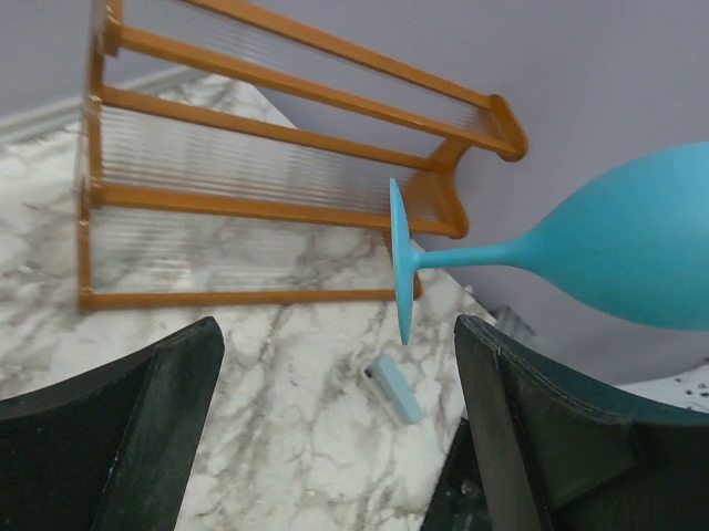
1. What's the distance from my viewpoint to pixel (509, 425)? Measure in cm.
10.0 cm
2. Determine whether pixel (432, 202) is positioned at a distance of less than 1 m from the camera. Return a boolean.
True
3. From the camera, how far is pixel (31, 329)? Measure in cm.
44.0 cm
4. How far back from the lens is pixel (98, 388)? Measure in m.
0.084 m
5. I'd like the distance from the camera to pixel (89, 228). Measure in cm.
47.6 cm
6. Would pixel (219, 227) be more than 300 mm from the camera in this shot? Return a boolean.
True
